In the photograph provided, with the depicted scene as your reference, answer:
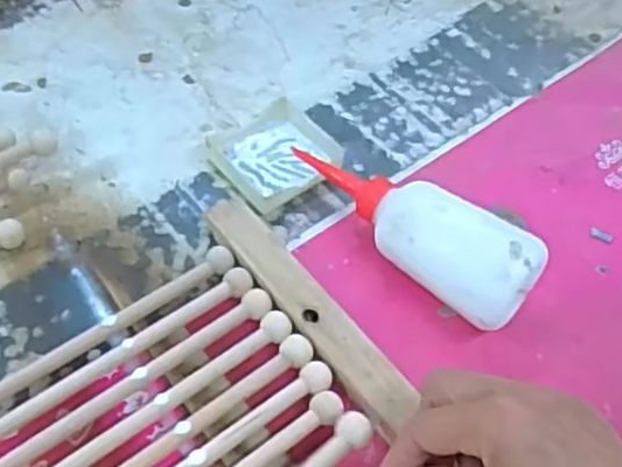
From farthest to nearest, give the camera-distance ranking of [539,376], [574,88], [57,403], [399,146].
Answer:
1. [574,88]
2. [399,146]
3. [539,376]
4. [57,403]

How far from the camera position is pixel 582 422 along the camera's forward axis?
0.322 m

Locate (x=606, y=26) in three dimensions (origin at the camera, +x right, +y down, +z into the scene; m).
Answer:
(0.259, -0.182, 0.639)

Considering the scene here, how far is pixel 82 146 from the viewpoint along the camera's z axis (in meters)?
0.508

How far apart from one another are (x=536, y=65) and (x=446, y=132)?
0.119m

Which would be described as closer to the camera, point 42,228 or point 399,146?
point 42,228

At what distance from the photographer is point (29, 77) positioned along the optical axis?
54.1 cm

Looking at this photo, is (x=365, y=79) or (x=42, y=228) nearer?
(x=42, y=228)

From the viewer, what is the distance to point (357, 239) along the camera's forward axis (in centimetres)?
48.3

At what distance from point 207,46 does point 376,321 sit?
27.7cm

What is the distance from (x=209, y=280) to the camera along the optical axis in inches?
17.72

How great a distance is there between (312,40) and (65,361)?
0.337m

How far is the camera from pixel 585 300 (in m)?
0.466

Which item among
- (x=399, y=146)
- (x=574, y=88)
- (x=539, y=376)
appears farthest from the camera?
(x=574, y=88)

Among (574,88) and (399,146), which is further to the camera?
(574,88)

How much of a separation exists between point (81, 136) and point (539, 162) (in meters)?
0.340

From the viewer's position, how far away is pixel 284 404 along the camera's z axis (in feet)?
1.316

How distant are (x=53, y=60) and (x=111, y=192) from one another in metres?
0.145

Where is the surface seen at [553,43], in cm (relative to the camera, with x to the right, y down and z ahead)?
(20.9, -16.4, 62.6)

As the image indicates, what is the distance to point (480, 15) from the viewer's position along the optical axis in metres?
0.638

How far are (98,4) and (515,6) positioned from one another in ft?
1.211

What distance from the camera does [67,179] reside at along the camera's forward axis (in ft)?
1.607

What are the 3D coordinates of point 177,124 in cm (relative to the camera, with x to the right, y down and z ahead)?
(-10.0, -8.2, 53.1)
